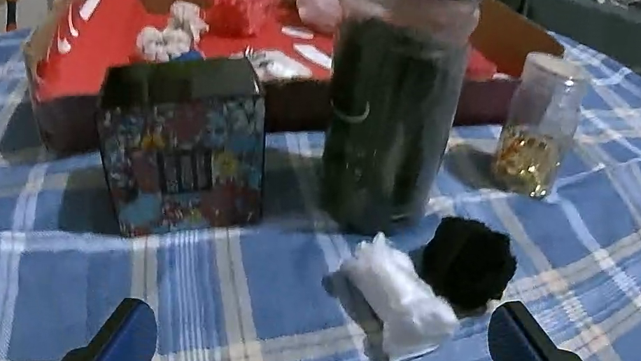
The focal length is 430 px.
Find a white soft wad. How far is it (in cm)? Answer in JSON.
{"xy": [404, 302], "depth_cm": 15.0}
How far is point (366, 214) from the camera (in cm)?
20.0
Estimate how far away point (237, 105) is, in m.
0.162
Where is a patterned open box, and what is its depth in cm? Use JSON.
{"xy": [184, 148], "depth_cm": 16.6}
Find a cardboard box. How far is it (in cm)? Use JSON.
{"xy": [520, 32], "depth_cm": 31.6}
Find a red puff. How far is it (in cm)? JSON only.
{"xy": [247, 4], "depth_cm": 34.8}
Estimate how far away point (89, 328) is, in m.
0.143
